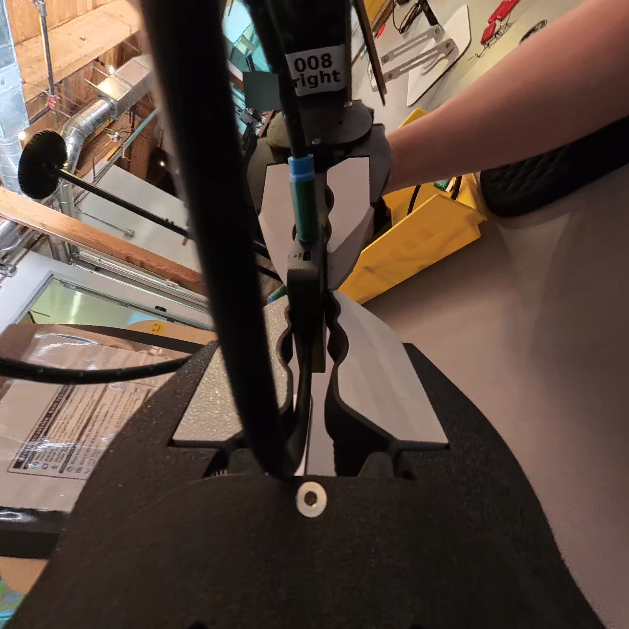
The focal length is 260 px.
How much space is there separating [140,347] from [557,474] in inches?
20.46

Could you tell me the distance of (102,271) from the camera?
13.590ft

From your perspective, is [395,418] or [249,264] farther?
[395,418]

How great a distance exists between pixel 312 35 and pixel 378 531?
22.4cm

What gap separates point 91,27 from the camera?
3.62 metres

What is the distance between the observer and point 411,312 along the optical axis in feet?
1.26

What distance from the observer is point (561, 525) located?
0.621 ft

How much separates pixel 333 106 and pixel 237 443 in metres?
0.22

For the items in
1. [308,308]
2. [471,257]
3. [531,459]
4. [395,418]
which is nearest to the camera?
[395,418]

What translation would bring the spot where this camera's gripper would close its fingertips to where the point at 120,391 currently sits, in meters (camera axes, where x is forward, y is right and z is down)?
(0.246, -0.286, 0.122)

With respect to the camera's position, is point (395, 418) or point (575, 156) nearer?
point (395, 418)

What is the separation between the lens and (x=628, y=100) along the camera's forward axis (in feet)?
0.71

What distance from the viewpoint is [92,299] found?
11.996 feet

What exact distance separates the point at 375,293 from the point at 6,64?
3.26m

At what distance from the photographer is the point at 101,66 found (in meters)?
4.11

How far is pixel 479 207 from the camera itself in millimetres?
323

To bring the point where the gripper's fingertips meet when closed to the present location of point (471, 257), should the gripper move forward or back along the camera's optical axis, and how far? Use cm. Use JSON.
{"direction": "forward", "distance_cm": 19.3}

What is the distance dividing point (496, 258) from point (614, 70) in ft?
0.54

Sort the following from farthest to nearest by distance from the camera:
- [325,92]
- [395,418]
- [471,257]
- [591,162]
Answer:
[471,257]
[591,162]
[325,92]
[395,418]

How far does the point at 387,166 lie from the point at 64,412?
48.6cm

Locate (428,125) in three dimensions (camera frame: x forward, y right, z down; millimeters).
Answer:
(252, 109, -181)

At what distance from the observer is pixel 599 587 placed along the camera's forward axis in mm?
166

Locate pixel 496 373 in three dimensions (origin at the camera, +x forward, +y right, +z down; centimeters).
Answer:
(26.2, 18.0, 5.9)

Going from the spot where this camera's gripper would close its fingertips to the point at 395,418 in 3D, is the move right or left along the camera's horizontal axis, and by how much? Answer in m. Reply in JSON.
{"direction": "right", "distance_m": 0.022}

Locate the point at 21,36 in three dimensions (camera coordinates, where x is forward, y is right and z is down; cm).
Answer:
(294.2, -326.3, -310.2)

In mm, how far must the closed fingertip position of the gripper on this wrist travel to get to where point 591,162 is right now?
313

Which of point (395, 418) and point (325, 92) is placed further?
point (325, 92)
